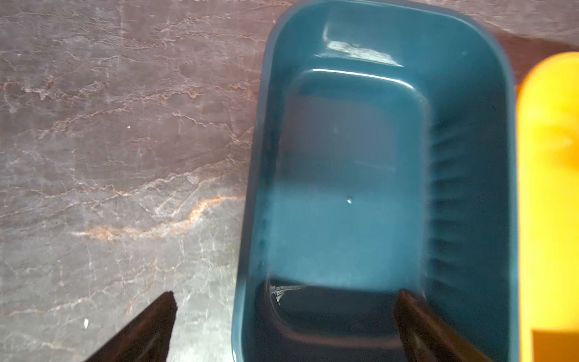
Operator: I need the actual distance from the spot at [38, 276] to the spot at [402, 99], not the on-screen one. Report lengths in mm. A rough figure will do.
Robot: The spot at [38, 276] and the spot at [402, 99] are 336 mm apart.
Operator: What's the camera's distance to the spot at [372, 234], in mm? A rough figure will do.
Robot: The z-distance from the camera to the spot at [372, 234] is 194 mm.
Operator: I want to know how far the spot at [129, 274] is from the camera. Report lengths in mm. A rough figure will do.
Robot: In camera coordinates, the spot at [129, 274] has a depth of 178 mm.
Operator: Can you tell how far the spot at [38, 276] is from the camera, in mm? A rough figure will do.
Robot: The depth at the spot at [38, 276] is 173 mm.
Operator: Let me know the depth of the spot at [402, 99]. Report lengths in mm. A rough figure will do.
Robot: The camera is separated from the spot at [402, 99] by 205 mm.
